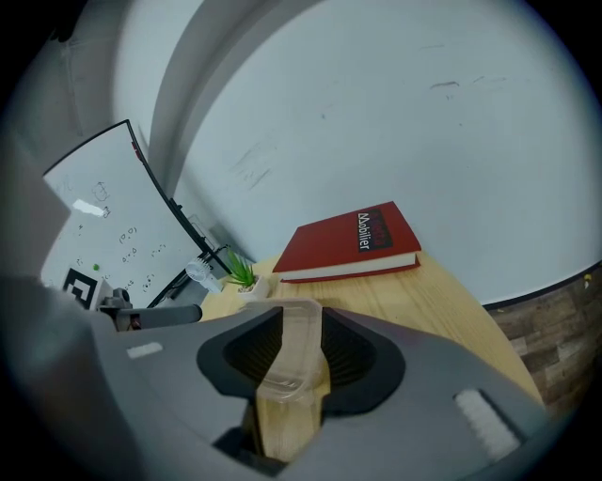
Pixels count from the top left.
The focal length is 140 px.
Report the depth value at the spot at (x=176, y=287). Answer: 518 millimeters
What's the distance to the spot at (x=323, y=243) from the camera position? Answer: 265 millimeters
What's the distance from my viewpoint to the spot at (x=301, y=154)? Answer: 376 millimeters
